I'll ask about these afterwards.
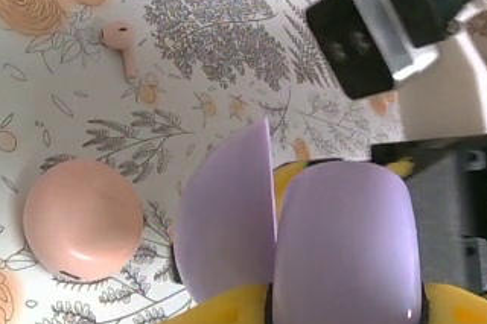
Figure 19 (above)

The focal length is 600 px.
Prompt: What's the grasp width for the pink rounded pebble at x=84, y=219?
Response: about 4.7 cm

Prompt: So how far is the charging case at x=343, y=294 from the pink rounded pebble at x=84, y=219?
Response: about 18.6 cm

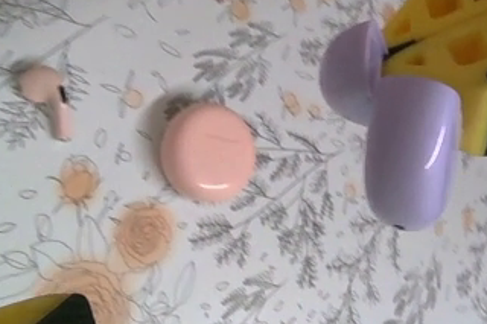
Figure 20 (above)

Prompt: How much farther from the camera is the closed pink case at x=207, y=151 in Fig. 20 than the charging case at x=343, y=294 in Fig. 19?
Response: 20.9 cm

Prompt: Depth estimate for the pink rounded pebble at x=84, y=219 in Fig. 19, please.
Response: about 23.0 cm

